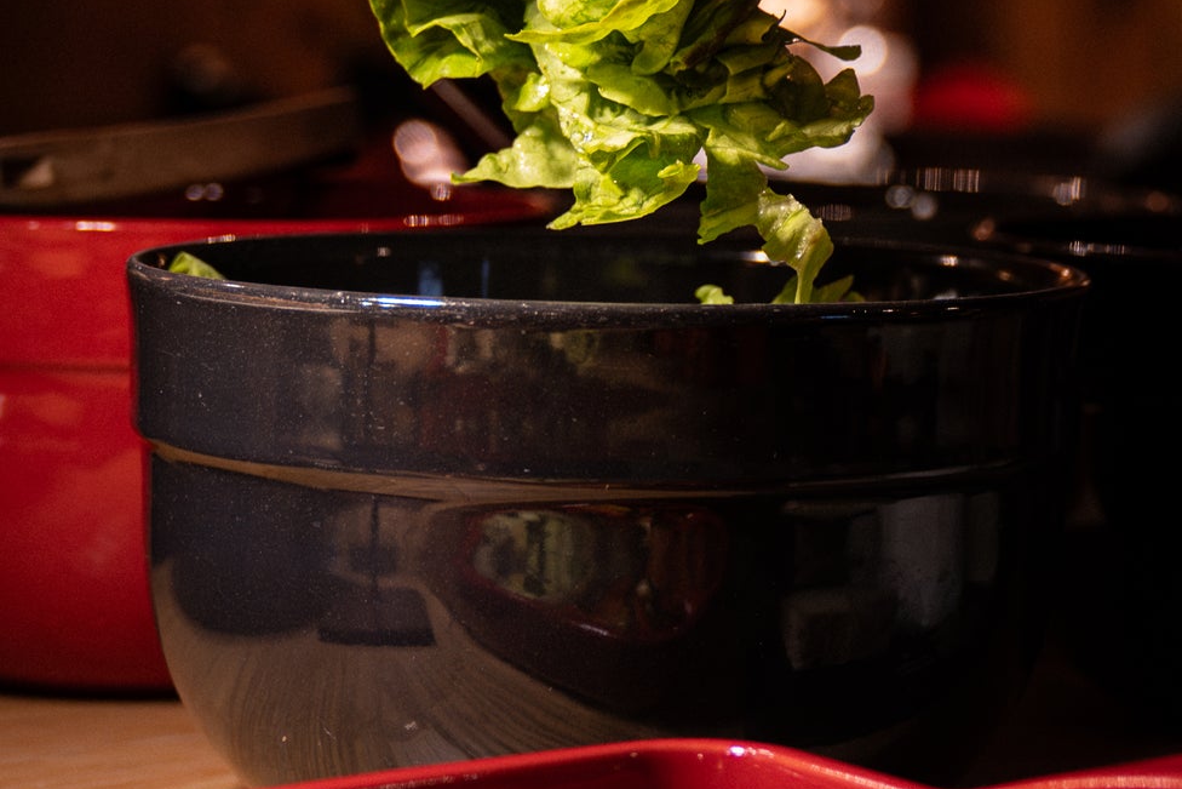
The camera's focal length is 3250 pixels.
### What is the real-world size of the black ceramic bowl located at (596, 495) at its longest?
9.3 inches

